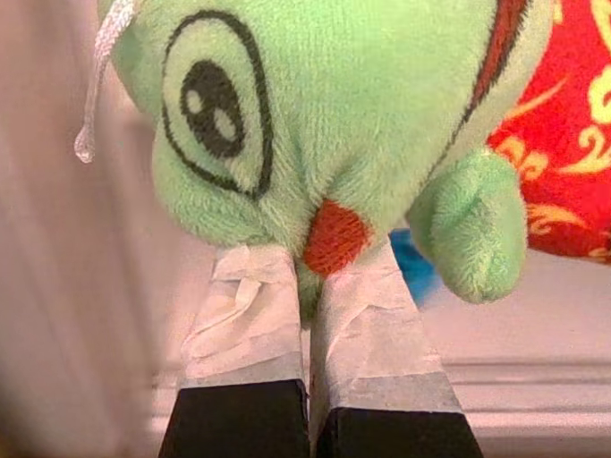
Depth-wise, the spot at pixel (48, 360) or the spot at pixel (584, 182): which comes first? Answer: the spot at pixel (584, 182)
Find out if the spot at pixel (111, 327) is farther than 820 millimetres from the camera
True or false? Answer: false
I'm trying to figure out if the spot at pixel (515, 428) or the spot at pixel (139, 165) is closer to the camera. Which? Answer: the spot at pixel (139, 165)
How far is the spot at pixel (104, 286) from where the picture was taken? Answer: 537 millimetres
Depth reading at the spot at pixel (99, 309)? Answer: 539 millimetres
